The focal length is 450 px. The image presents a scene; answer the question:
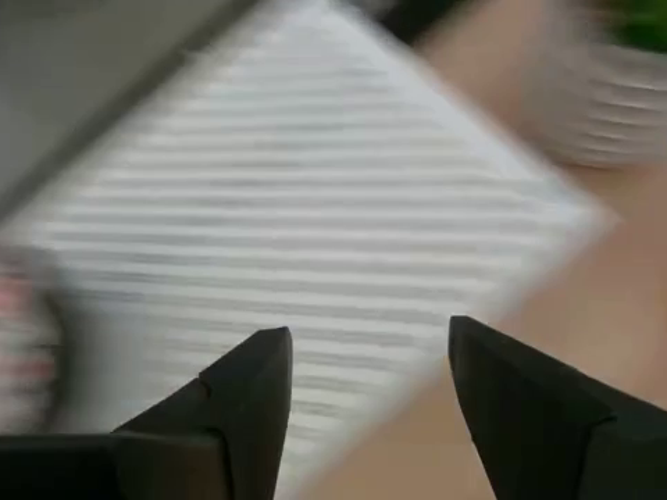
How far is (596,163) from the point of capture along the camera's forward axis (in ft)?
1.104

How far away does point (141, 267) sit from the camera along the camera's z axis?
0.845 ft

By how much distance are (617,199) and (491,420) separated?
318 mm

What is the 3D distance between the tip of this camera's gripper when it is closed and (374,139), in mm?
157

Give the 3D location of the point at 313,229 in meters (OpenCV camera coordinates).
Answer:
(-0.011, -0.011, 0.246)

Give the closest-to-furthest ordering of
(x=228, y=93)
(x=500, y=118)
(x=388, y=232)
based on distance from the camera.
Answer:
(x=388, y=232) < (x=228, y=93) < (x=500, y=118)

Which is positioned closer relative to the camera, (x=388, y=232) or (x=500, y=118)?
(x=388, y=232)

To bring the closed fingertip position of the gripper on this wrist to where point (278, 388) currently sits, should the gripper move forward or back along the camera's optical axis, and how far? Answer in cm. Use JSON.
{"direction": "back", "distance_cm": 2.1}

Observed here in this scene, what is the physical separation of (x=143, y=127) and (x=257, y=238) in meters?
0.106

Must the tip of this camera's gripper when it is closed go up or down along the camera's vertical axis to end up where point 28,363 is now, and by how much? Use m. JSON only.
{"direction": "down", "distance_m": 0.040}

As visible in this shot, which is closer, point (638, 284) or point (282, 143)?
point (282, 143)

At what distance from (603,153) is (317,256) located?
22.6cm

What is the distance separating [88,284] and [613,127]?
1.111 feet

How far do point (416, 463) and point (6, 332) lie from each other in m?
0.266

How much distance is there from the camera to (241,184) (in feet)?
0.843

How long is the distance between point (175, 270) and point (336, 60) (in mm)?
151

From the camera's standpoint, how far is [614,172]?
1.126ft

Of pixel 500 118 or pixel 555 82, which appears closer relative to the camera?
pixel 555 82

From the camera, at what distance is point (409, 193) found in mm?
234

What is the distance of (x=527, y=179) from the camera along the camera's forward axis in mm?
223

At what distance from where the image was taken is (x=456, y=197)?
228mm

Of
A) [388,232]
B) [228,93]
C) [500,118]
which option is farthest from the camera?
[500,118]

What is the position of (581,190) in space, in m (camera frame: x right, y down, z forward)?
(0.188, -0.045, 0.343)

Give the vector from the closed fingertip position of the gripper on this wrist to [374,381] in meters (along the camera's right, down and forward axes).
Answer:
(0.015, 0.053, 0.142)

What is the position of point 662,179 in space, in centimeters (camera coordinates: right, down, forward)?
(24.3, -5.2, 33.5)

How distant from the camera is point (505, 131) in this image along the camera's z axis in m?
0.362

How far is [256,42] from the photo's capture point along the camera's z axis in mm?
271
